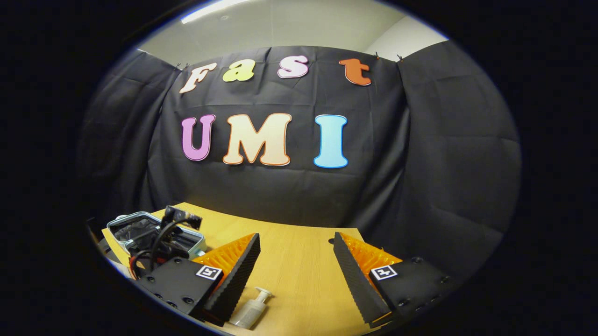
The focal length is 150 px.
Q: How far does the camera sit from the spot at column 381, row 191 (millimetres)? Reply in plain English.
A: The spot at column 381, row 191 lies at roughly 727 mm from the camera.
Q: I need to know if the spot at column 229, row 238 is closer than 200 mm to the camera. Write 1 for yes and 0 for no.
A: 0
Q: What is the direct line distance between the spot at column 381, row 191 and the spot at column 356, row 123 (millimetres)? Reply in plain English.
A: Straight-line distance, the spot at column 381, row 191 to the spot at column 356, row 123: 439 mm.
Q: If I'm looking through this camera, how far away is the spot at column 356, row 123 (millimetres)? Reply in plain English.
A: The spot at column 356, row 123 is at a depth of 705 mm.
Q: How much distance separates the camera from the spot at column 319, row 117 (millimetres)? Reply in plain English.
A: From where the picture was taken, the spot at column 319, row 117 is about 730 mm away.
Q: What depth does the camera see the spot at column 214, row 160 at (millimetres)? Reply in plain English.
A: From the lens, the spot at column 214, row 160 is about 756 mm away.
